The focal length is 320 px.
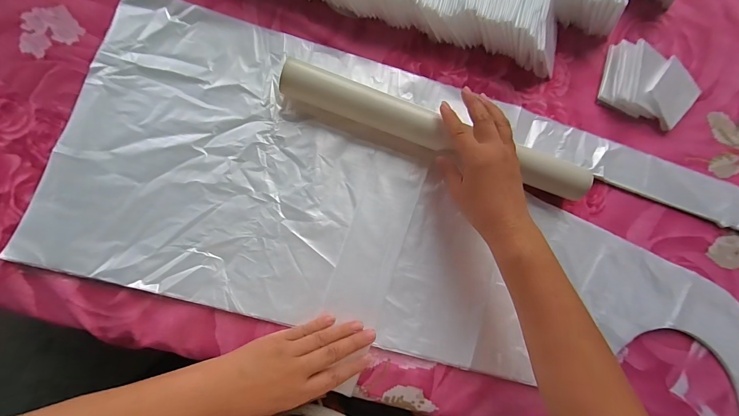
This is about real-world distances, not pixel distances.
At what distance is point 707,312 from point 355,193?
0.44m

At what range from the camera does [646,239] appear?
1.307ft

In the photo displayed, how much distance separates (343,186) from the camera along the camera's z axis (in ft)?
1.18

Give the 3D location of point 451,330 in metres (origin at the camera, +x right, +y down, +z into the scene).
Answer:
(0.090, 0.133, 0.351)

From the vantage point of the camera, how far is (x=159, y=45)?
35.4 cm

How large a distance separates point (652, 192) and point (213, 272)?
530 millimetres

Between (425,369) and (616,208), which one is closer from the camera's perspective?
(425,369)

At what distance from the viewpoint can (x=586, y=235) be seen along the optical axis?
1.247 ft

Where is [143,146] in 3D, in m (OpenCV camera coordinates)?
(-0.237, -0.064, 0.338)

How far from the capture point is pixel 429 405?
347 millimetres

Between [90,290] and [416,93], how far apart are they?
0.40 m

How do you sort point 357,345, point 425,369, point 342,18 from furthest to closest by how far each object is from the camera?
point 342,18 → point 425,369 → point 357,345

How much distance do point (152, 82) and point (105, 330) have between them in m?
0.26

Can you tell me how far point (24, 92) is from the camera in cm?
33.2

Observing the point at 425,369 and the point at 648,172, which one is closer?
the point at 425,369

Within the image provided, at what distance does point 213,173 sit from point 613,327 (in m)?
0.48

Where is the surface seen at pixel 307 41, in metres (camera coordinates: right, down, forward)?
(-0.072, -0.192, 0.372)

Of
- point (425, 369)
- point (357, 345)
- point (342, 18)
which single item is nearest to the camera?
point (357, 345)

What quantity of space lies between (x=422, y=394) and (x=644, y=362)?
26.6cm

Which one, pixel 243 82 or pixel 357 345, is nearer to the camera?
pixel 357 345

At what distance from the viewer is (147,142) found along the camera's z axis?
34.0cm

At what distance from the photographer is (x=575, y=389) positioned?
0.843 feet

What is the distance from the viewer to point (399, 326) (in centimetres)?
34.7
